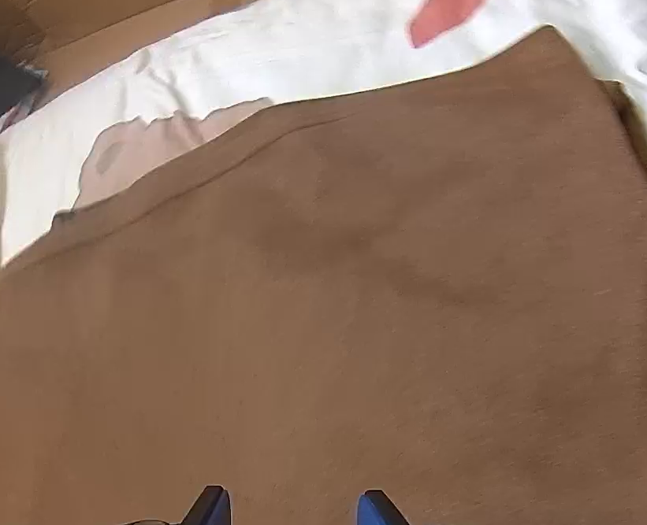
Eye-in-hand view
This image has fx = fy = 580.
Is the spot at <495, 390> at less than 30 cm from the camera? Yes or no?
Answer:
yes
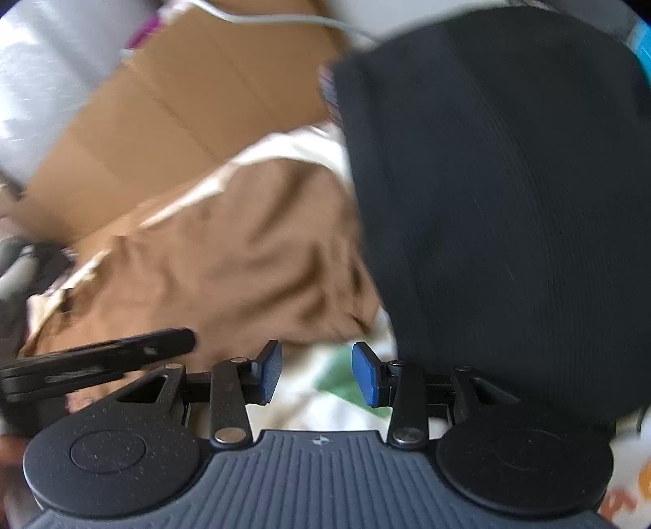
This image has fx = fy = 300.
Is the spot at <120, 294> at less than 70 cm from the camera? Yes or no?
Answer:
yes
